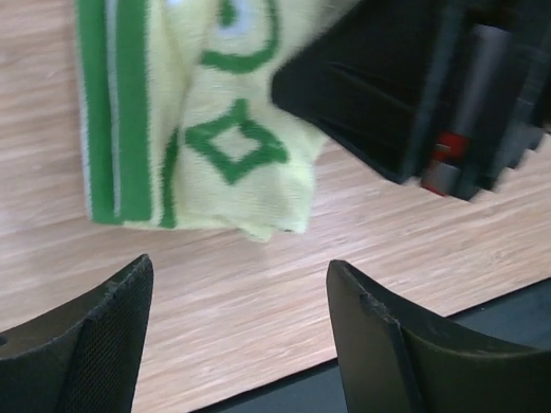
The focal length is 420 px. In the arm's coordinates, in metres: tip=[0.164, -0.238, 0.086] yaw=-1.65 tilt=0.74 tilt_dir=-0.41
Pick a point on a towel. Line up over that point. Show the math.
Towel: at (150, 39)
Spot straight below the gripper: (205, 229)
Gap right in the image ≈ -0.025 m
Gap up in the image ≈ 0.088 m
Image right, in the arm's axes = (cos(yaw), sin(yaw)) = (cos(-1.65), sin(-1.65)) = (-0.079, -0.997)
Image up, in the arm's axes = (-sin(yaw), cos(yaw)) = (0.997, -0.079)
Move = gap right * image right + gap up * image up = -0.025 * (-0.079, -0.997) + 0.088 * (0.997, -0.079) = (0.090, 0.018) m
Target = tip + move = (0.164, -0.238) + (0.090, 0.018) = (0.254, -0.220) m
Distance to move = sqrt(0.090^2 + 0.018^2) = 0.092 m
Lined up before the move (within 0.02 m)? 0.092 >= 0.02, so no
